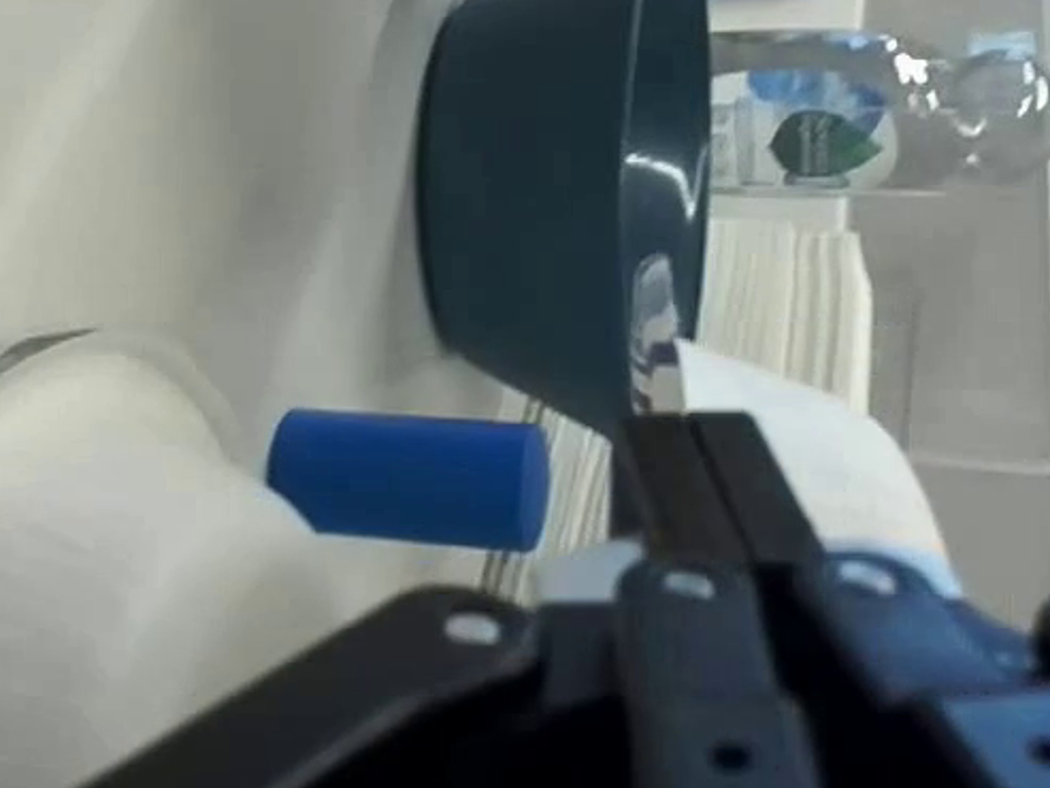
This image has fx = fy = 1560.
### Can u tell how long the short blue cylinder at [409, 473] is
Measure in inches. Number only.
2.6

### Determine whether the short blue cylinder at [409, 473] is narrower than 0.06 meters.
Yes

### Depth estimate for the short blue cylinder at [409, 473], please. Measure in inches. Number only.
13.8

